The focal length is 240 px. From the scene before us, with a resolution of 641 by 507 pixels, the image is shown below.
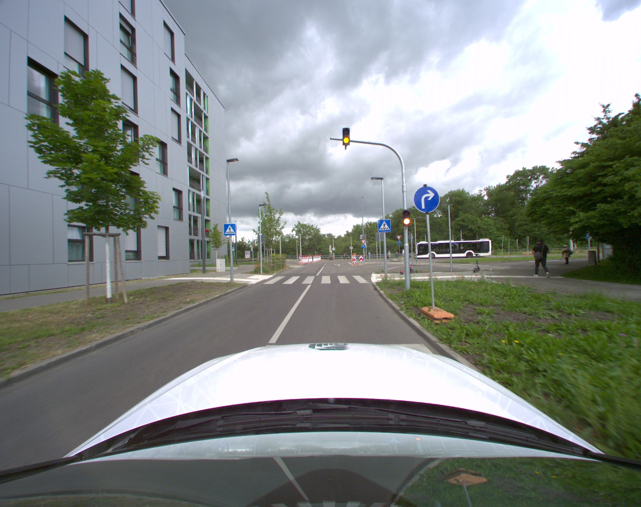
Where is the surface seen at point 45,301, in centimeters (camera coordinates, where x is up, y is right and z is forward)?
(-142, -819, 702)

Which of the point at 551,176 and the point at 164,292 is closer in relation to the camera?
the point at 164,292

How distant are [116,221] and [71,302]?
2.59 m

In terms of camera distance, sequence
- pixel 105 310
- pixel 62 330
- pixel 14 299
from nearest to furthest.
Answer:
pixel 62 330 < pixel 105 310 < pixel 14 299

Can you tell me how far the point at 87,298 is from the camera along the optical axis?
285 inches

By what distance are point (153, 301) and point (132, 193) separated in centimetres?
326

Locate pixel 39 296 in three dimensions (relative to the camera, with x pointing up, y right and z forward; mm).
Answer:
(-1459, -9597, 8064)

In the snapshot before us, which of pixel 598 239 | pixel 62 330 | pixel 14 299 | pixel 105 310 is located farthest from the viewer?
pixel 598 239

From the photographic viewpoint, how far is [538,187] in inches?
506

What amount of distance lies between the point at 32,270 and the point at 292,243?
2447 inches

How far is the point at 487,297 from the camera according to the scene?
20.3ft

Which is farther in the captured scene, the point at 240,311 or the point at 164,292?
the point at 164,292

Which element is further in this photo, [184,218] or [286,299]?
[184,218]

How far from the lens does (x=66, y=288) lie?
998cm

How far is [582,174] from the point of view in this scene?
935 centimetres

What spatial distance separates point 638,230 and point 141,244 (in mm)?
24088

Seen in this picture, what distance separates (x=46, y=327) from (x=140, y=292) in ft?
12.9

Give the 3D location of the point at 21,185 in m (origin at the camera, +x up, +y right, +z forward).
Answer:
(2.40, -11.16, 8.81)

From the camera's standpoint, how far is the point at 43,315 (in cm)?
534

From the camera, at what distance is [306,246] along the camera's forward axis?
6673 centimetres

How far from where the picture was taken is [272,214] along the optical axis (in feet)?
73.7

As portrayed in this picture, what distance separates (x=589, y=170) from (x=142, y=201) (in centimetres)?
1578

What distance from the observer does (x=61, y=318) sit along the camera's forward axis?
5246 millimetres
